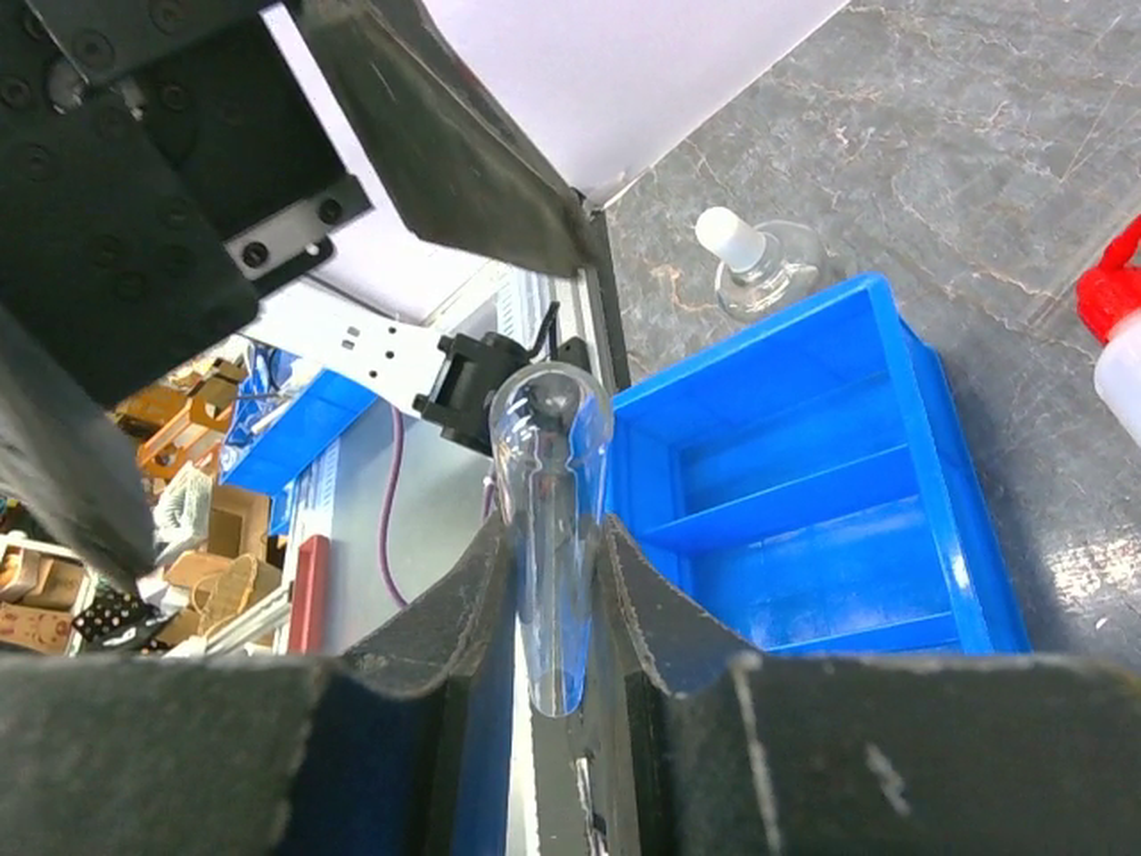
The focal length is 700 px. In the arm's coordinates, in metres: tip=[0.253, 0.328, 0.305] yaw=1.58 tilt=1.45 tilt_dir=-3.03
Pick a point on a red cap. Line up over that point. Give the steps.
Red cap: at (1108, 286)
Going straight down, the gripper lands at: (974, 700)
Offset right in the image ≈ 0.117 m
Offset up in the image ≈ 0.158 m
Image right, in the arm's axes = (cos(yaw), sin(yaw)) = (cos(1.58), sin(1.58)) = (-0.009, 1.000)
Image up, in the arm's axes = (-sin(yaw), cos(yaw)) = (-1.000, -0.009)
Move = offset right * image right + offset up * image up = 0.117 * (-0.009, 1.000) + 0.158 * (-1.000, -0.009) = (-0.159, 0.116) m
New position = tip + move = (0.253, 0.328) + (-0.159, 0.116) = (0.094, 0.444) m
Length of the move = sqrt((-0.159)^2 + 0.116^2) = 0.197 m
Lined up before the move (within 0.02 m)? 0.197 >= 0.02, so no
